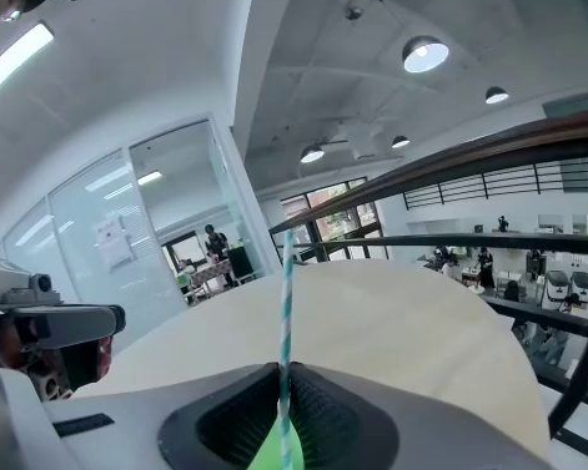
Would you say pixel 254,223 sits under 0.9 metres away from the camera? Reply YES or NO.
NO
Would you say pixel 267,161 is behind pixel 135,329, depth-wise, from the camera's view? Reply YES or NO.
YES
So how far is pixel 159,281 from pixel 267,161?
4.22 metres
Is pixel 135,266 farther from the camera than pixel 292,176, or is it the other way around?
Pixel 292,176
